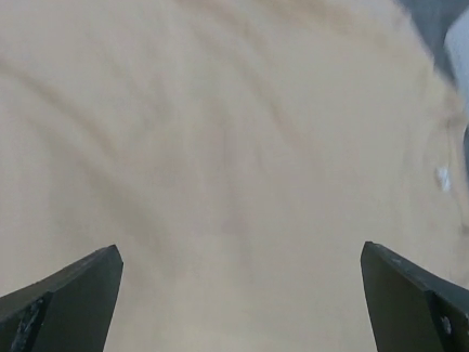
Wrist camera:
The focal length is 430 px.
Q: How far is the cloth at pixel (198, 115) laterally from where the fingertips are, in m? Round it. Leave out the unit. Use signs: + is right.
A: -0.04
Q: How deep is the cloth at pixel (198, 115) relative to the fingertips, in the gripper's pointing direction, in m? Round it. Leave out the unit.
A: 0.23
